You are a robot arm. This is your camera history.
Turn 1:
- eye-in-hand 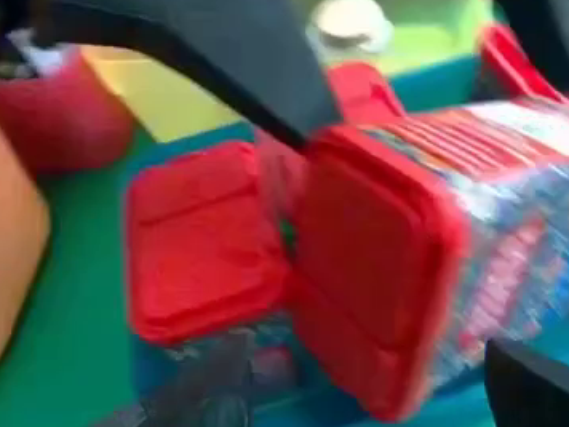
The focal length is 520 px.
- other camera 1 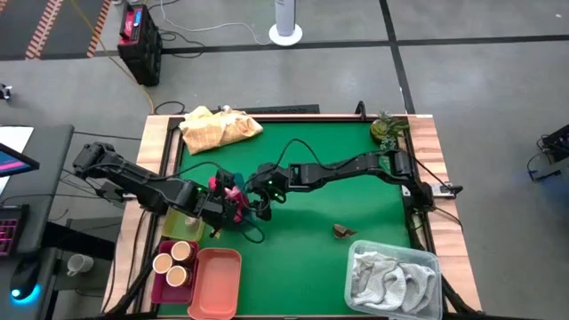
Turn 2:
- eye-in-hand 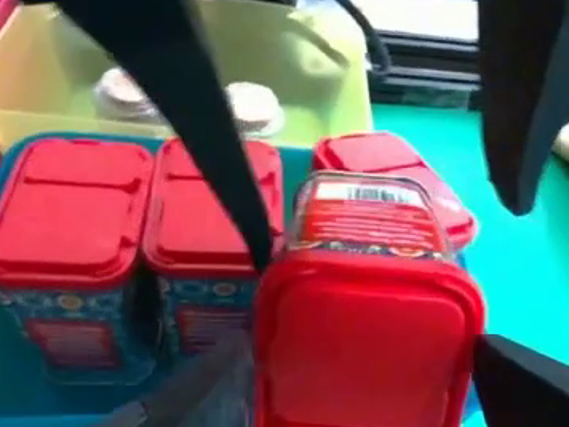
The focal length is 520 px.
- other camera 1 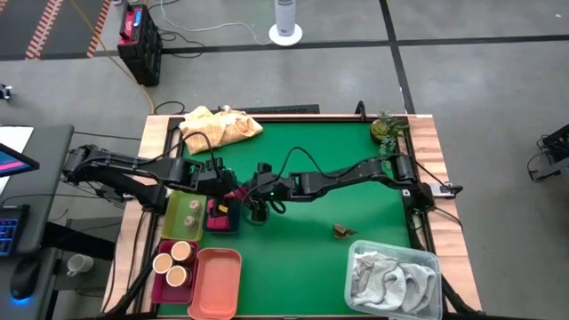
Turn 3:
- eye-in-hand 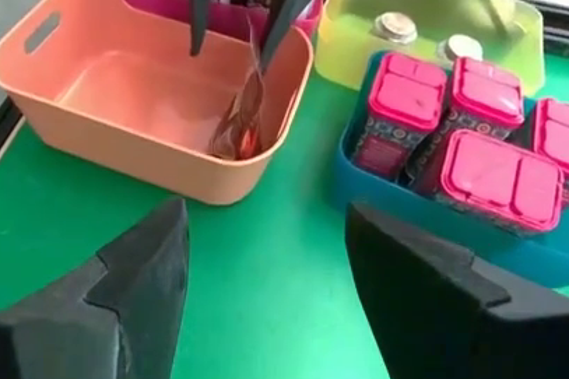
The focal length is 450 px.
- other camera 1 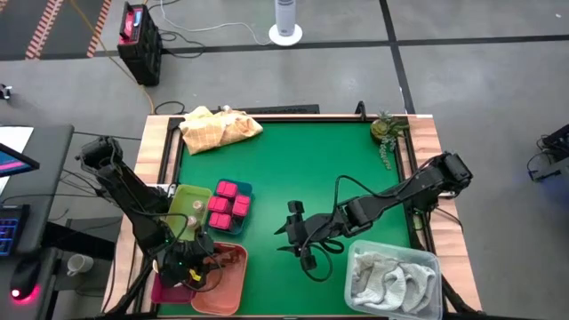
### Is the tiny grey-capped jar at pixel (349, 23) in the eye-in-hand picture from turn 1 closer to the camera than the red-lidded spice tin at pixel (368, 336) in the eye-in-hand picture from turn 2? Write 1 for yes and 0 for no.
0

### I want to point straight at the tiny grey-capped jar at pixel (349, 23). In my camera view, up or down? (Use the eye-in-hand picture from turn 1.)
up

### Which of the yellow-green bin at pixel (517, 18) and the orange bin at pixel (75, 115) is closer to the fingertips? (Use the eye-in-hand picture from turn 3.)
orange bin

